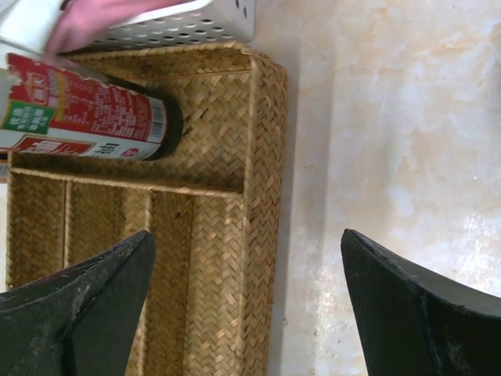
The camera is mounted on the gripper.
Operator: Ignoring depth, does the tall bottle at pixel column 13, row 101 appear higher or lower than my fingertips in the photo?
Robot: Higher.
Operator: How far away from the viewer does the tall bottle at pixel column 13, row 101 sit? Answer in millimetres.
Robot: 173 millimeters.
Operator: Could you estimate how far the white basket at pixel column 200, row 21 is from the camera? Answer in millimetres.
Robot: 238 millimeters.
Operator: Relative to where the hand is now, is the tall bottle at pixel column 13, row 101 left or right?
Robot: Left.
